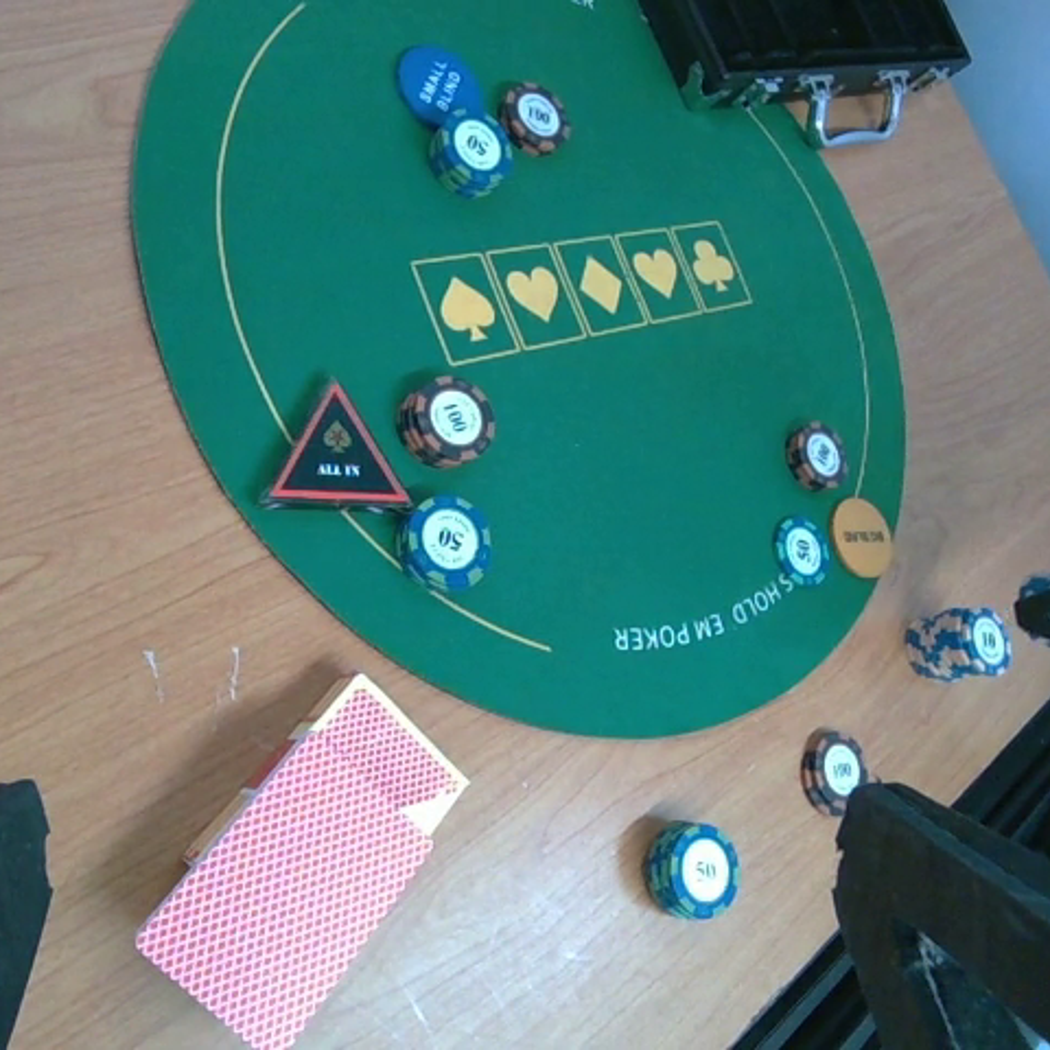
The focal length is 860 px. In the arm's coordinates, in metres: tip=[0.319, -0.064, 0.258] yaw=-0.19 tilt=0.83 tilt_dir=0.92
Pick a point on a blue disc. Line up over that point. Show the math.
Blue disc: pixel (436, 86)
Spot straight below the gripper: (145, 799)
Offset right in the image ≈ 0.110 m
Offset up in the image ≈ 0.354 m
Image right, in the arm's axes = (cos(yaw), sin(yaw)) = (cos(-0.19), sin(-0.19)) = (0.982, -0.189)
Image up, in the arm's axes = (-sin(yaw), cos(yaw)) = (0.189, 0.982)
Move = offset right · image right + offset up · image up = 0.110 · (0.982, -0.189) + 0.354 · (0.189, 0.982) = (0.175, 0.327) m
Target = tip + move = (0.319, -0.064) + (0.175, 0.327) = (0.494, 0.263) m
Distance to move = √(0.175² + 0.327²) = 0.371 m
Already lined up (within 0.02 m)? 0.371 ≥ 0.02, so no
